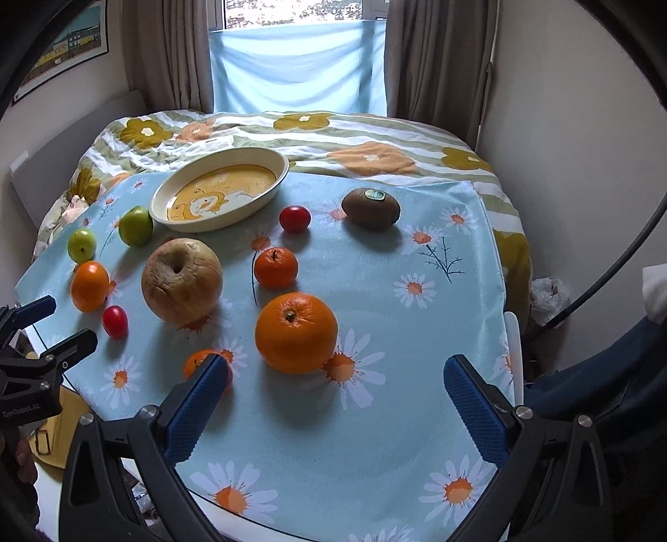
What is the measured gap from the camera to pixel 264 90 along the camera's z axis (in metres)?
1.224

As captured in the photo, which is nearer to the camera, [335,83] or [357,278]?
[357,278]

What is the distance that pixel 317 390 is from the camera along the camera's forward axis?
0.568 ft

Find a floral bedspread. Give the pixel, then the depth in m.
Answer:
(367,142), 0.841 m

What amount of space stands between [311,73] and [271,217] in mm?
1450

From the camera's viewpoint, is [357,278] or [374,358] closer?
[374,358]

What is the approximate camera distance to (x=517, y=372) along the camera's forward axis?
13.7 cm

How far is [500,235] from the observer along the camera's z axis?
0.510 m

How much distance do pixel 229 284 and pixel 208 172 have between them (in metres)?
0.245

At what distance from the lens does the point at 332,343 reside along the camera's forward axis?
16.7cm

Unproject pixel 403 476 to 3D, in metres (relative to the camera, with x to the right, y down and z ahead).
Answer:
(0.046, 0.129, 0.133)

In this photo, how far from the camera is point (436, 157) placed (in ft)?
2.648

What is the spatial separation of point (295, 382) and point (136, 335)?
0.166 m

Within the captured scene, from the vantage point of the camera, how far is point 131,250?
0.263 metres

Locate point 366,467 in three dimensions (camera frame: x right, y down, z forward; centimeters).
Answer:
(2.1, 12.2, 13.9)

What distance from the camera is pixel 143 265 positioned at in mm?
247

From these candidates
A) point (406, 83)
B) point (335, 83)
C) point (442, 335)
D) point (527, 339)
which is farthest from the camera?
point (335, 83)

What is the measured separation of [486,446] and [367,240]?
0.229 m
